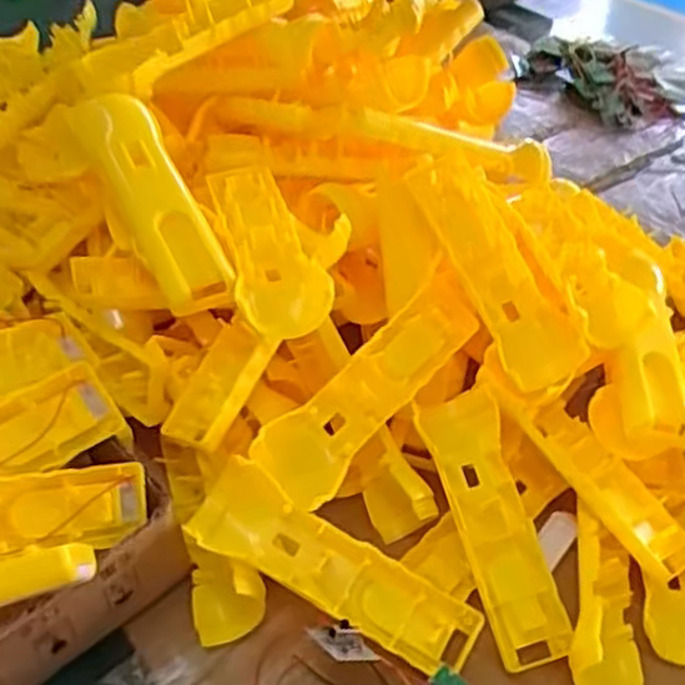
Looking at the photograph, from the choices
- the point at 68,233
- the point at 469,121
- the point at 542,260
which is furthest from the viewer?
the point at 469,121

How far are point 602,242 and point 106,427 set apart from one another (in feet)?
1.124

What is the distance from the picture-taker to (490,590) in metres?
0.454

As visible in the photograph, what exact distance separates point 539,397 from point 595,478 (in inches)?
2.30

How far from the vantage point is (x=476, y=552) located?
467mm

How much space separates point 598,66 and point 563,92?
1.89 inches

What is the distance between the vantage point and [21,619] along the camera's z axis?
0.386 metres

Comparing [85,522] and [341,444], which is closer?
[85,522]

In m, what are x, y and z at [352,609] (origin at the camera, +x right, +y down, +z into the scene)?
(0.005, 0.142, 0.436)

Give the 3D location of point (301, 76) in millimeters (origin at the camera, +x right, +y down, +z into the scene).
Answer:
(-29, -190, 625)

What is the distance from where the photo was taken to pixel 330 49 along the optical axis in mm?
617

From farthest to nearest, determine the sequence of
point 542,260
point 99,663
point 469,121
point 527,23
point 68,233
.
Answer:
point 527,23 → point 469,121 → point 68,233 → point 542,260 → point 99,663

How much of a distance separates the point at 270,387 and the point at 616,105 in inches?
25.38

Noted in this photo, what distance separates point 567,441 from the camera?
0.482m

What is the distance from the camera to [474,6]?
657 millimetres

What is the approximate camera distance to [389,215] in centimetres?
57.5

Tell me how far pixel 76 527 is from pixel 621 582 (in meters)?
0.298

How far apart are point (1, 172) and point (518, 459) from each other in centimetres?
43.5

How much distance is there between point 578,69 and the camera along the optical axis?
3.283 ft

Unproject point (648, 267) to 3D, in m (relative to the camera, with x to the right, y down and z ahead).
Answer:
(0.212, -0.052, 0.572)

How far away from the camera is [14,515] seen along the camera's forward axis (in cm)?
41.1

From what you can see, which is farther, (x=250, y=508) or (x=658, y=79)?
(x=658, y=79)
